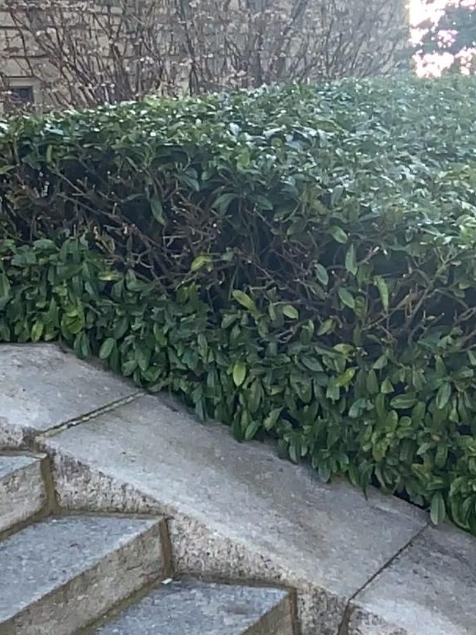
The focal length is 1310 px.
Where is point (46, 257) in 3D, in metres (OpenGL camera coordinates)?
(-0.59, 0.19, -4.06)

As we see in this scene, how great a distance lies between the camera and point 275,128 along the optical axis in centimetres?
410

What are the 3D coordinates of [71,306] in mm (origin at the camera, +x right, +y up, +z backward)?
(-503, 34, -4016)

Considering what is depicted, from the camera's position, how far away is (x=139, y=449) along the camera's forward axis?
3544 mm

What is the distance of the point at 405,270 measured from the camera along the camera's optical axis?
358 cm

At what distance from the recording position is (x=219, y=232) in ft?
12.4

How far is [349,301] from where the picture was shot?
142 inches

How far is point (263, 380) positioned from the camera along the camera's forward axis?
12.1 feet

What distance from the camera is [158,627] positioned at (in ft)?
9.63

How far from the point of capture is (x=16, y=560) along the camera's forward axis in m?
2.96

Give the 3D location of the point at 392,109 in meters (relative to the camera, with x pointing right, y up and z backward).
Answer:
(0.55, 0.74, -4.59)

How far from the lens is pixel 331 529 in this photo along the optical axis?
3.37 m
